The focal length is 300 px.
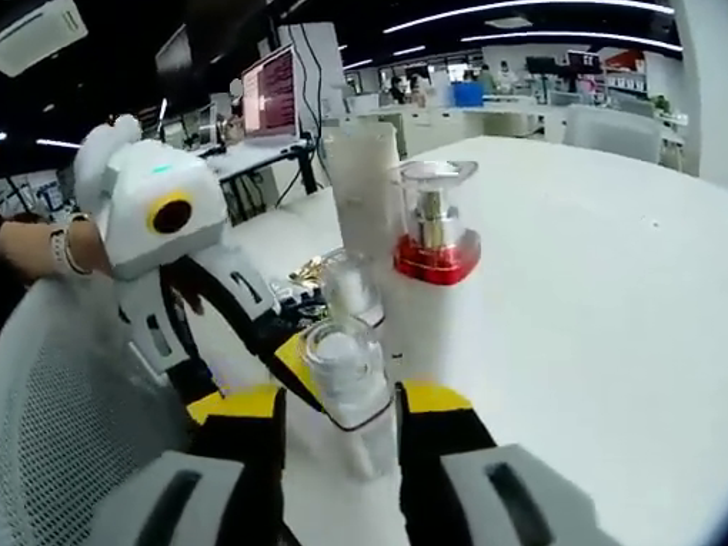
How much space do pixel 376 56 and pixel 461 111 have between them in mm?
3825

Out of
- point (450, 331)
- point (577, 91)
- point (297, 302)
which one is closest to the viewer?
point (450, 331)

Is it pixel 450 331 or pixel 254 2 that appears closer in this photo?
pixel 450 331

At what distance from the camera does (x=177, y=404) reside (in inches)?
8.78

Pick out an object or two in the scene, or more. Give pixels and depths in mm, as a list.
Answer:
- bottle [351, 388]: 117 mm

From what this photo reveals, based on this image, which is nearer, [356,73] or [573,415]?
[573,415]

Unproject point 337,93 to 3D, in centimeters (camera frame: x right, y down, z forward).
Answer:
(-32.5, -243.5, 355.5)

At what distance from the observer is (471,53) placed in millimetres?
4313

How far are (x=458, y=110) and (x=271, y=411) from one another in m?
2.901

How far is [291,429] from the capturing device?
0.199m

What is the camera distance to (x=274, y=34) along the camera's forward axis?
0.585 metres

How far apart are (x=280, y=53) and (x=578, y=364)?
0.763 meters

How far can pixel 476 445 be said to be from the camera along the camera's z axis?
0.217 feet

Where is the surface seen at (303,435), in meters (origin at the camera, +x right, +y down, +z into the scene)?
(-0.042, 0.120, 0.194)

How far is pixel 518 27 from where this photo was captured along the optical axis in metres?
3.422

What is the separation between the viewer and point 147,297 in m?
0.126

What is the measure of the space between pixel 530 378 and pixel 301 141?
611 millimetres

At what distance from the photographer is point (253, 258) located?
0.454 meters
